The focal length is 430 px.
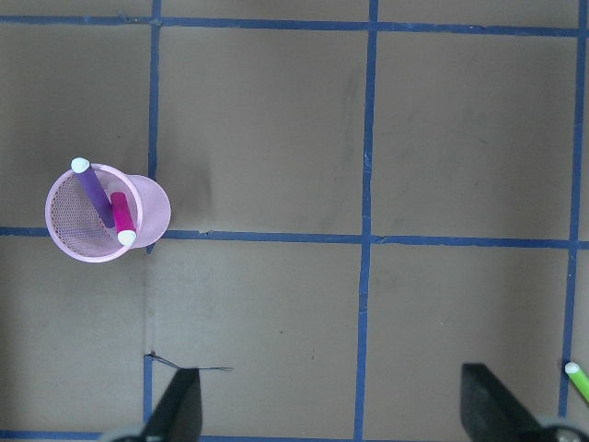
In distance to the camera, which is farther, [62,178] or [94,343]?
[94,343]

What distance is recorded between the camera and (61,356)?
0.50 meters

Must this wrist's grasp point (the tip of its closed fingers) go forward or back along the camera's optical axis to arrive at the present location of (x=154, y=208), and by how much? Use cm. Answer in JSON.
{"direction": "forward", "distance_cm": 27.1}

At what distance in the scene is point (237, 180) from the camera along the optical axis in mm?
488

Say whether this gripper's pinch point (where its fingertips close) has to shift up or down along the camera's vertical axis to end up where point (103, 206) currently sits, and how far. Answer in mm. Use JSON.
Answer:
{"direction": "up", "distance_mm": 71}

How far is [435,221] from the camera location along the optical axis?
0.49 meters

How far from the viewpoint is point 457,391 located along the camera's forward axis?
49.7 centimetres

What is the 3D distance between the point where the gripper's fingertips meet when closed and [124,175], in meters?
0.30

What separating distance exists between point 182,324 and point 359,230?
23.1cm

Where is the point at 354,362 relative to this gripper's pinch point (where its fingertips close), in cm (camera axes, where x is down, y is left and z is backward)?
(10.6, -5.6, -33.6)

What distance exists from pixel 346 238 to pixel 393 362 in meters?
0.15

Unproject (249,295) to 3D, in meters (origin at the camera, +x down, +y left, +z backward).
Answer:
(0.085, 0.054, -0.493)

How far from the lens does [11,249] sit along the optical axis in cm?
49.2

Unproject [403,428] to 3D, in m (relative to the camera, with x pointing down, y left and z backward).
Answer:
(0.242, -0.125, -0.499)

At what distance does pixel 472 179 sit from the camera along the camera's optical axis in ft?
1.60

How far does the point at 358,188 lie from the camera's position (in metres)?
0.49

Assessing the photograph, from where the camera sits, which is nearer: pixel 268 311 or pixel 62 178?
pixel 62 178

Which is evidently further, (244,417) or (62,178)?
(244,417)

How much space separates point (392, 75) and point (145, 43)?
0.918 feet

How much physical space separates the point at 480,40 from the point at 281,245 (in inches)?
12.72

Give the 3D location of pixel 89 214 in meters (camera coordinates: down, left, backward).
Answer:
(-0.008, 0.222, -0.460)

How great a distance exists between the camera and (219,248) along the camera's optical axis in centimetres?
49.1

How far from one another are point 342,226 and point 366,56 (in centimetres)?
19.4

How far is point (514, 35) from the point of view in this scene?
481 millimetres

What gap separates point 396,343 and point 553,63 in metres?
0.37
